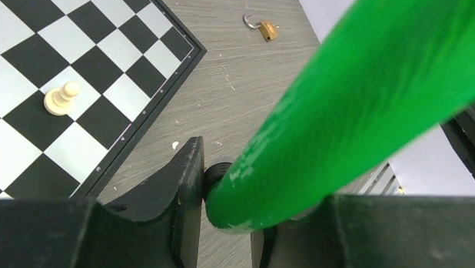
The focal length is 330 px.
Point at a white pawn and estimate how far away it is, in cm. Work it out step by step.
Location: (58, 98)
Edge pixels: (58, 88), (68, 110)
Apparent size = sqrt((68 - 58)^2 + (110 - 88)^2) = 24 px
Physical size ≈ 1.9 cm
Distance from the camera = focal length * physical size / apparent size = 330 * 1.9 / 24 = 26.1 cm
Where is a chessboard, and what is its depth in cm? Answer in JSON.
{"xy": [34, 13], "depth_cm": 27.5}
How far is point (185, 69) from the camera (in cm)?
37.9
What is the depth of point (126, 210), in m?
0.07
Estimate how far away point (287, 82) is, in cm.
58.1
